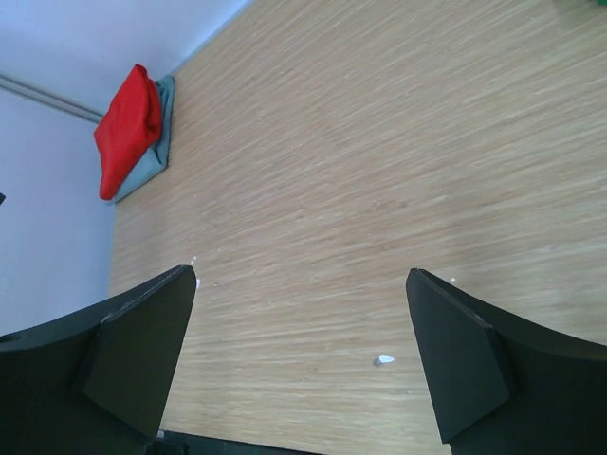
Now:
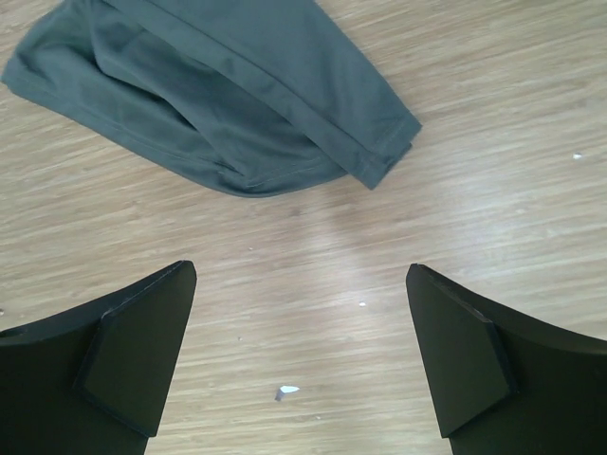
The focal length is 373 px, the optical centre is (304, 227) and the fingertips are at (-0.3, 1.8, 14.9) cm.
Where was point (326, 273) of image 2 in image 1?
[424, 252]
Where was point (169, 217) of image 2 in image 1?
[320, 215]
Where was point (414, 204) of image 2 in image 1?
[499, 190]
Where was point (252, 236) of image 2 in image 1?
[372, 225]
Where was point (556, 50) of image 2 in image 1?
out of view
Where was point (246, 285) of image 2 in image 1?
[363, 264]
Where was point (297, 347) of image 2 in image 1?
[396, 318]
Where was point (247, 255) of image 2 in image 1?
[366, 240]
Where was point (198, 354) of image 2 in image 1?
[322, 321]
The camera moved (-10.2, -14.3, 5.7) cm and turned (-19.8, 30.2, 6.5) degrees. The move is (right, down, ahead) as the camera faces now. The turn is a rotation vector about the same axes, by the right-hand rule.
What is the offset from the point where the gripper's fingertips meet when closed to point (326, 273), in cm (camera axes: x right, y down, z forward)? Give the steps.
Same point in image 1: (424, 252)
Lens distortion: small
Corrected for the turn = (424, 252) rotated by (19.8, -30.2, -6.5) degrees = (216, 116)
Parallax in y = 116 - 273 = -157 px
Pixels from centre = 116 - 227 = -111 px
Depth = (focal length · move down - pixels from centre · move ahead) / parallax = (373 · (-14.3) - (-111) · 5.7) / (-157) = (-5333.9 - (-632.7)) / (-157) = -4701.2 / (-157) = 29.9 cm
Right of the camera = (x - centre x) · depth / focal length = (326 - 304) · 29.9 / 373 = 1.8 cm
Down from the camera = (y - centre y) · depth / focal length = (273 - 227) · 29.9 / 373 = 3.7 cm
From the fingertips = (right, down, depth) - fingertips = (1.8, 3.7, 29.9) - (-0.3, 1.8, 14.9) = (2.1, 1.9, 15.0) cm
Between the fingers? no
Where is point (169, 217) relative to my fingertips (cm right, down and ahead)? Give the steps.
Same point in image 1: (320, 215)
Lens distortion: small
Corrected for the turn = (320, 215) rotated by (19.8, -30.2, -6.5) degrees = (87, 75)
Parallax in y = 75 - 217 = -142 px
Pixels from centre = 75 - 227 = -152 px
Depth = (focal length · move down - pixels from centre · move ahead) / parallax = (373 · (-14.3) - (-152) · 5.7) / (-142) = (-5333.9 - (-866.4)) / (-142) = -4467.5 / (-142) = 31.5 cm
Right of the camera = (x - centre x) · depth / focal length = (169 - 304) · 31.5 / 373 = -11.4 cm
Down from the camera = (y - centre y) · depth / focal length = (217 - 227) · 31.5 / 373 = -0.8 cm
From the fingertips = (right, down, depth) - fingertips = (-11.4, -0.8, 31.5) - (-0.3, 1.8, 14.9) = (-11.1, -2.6, 16.6) cm
Between the fingers? no
